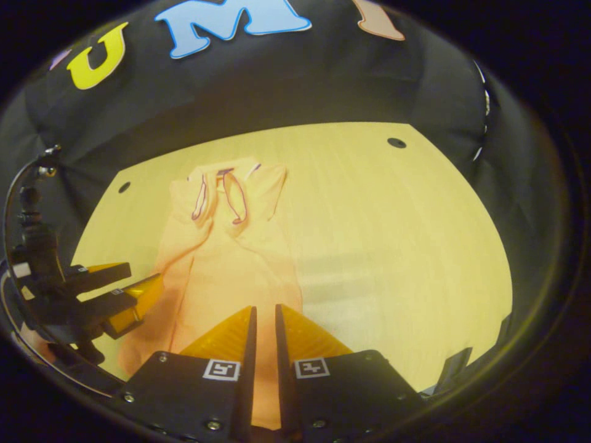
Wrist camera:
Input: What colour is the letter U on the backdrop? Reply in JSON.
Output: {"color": "yellow"}
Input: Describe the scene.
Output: A peach-orange garment with dark trim near its top lies spread out on a light wooden table. Black gripper jaws with yellow-orange parts reach in from the bottom, and another similar gripper is at the left. Behind the table is a black backdrop with large colourful letters on it.
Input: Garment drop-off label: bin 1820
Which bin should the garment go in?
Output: Bin 1820
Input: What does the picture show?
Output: A fisheye view of an orange garment laid on a light wooden table, with black and yellow robot grippers nearby.
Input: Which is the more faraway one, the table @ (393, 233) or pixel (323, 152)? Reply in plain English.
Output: Out of the table @ (393, 233) and pixel (323, 152), the one further from the camera is pixel (323, 152).
